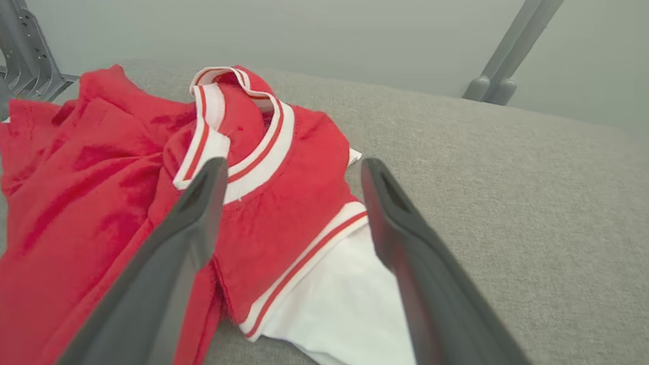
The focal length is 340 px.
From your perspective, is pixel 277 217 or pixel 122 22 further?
pixel 122 22

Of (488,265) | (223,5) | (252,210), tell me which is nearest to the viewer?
(252,210)

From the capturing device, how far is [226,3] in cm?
59.6

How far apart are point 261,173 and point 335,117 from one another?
171mm

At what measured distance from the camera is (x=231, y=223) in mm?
179

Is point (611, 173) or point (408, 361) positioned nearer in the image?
point (408, 361)

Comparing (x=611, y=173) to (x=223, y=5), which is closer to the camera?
(x=611, y=173)

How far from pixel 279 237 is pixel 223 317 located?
55mm

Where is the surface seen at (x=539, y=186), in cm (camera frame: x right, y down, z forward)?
(20.1, 0.3, 33.4)

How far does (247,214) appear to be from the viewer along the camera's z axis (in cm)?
18.6

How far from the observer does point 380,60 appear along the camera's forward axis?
2.287 feet

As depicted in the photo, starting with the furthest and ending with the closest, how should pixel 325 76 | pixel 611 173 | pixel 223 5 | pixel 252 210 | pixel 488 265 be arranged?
pixel 325 76 → pixel 223 5 → pixel 611 173 → pixel 488 265 → pixel 252 210

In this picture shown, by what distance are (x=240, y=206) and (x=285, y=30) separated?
562 millimetres

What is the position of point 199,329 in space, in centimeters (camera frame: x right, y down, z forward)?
(-6.2, 7.4, 16.5)

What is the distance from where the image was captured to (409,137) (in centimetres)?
34.7

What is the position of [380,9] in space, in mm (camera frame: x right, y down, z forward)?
(106, -327, 612)

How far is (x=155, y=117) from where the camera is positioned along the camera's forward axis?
221 mm

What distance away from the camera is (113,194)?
7.08 inches

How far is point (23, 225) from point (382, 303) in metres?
0.22

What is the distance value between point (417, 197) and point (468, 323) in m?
0.24

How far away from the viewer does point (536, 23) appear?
0.65m

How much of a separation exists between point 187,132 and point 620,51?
866 millimetres

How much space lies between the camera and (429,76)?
2.392 ft
